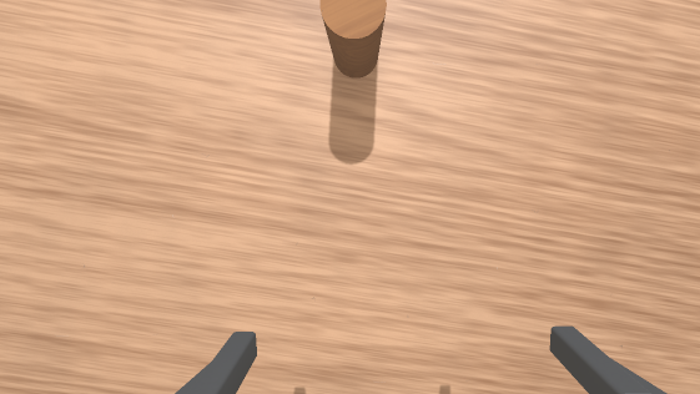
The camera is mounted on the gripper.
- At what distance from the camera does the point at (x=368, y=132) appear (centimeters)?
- 25.1 cm, roughly.
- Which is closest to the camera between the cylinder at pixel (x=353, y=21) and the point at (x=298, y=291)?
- That would be the cylinder at pixel (x=353, y=21).
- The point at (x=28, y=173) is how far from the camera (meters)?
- 0.264 m or so.
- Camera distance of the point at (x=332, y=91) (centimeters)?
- I'd estimate 24.9 cm.
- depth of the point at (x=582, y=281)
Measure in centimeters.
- The depth is 25.8 cm.
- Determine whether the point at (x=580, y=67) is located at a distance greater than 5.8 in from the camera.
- Yes
